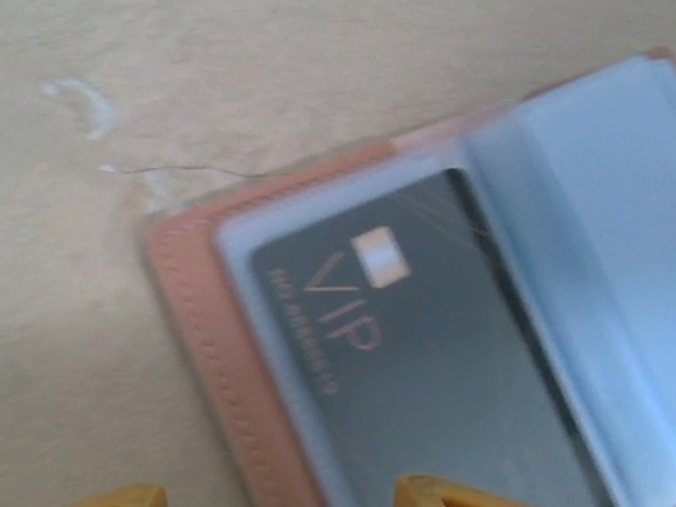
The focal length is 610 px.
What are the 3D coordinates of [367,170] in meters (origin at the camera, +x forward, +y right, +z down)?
(0.130, 0.006, -0.017)

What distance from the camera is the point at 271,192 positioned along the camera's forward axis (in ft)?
0.412

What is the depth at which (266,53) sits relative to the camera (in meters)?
0.133

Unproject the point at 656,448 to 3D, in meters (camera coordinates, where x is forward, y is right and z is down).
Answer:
(0.139, 0.070, 0.043)

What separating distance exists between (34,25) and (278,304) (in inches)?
2.82

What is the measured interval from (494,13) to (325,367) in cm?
10.7

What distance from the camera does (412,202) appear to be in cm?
12.9

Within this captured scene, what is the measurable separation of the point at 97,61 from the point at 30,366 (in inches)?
2.38

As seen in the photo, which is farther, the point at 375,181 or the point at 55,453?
the point at 375,181

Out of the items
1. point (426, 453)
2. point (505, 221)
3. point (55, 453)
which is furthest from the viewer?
point (505, 221)

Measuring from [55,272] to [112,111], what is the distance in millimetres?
34

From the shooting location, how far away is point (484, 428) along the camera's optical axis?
124 mm

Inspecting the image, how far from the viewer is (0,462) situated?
9.4 centimetres

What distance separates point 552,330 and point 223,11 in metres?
0.099

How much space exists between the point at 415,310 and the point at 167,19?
0.079 m

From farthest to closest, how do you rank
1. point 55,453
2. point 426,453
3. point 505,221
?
point 505,221, point 426,453, point 55,453

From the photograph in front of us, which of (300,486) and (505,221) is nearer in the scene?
(300,486)

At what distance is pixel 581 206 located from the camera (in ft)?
0.461

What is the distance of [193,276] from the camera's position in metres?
0.112

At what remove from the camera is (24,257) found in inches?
4.05

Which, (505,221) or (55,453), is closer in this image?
(55,453)

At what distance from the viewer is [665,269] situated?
0.146 m

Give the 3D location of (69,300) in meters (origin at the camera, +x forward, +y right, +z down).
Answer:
(0.104, -0.048, 0.008)
